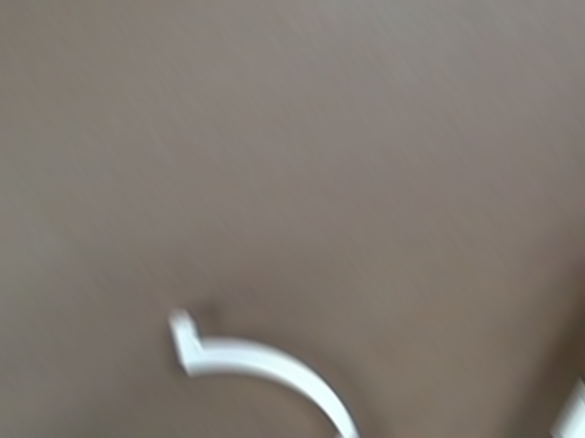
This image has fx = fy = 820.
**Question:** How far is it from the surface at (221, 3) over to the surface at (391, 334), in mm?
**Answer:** Approximately 194 mm.

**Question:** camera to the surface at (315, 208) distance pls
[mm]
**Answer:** Around 443 mm.

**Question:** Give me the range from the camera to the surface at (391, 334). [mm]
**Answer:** It's 451 mm away.

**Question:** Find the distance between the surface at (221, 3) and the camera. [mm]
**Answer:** Estimated at 433 mm.

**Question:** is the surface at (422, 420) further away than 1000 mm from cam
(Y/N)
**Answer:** N

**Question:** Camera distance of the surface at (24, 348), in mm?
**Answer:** Maybe 443 mm.

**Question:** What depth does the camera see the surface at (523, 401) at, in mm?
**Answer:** Approximately 457 mm.

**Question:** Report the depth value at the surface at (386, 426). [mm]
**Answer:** I'd say 455 mm.

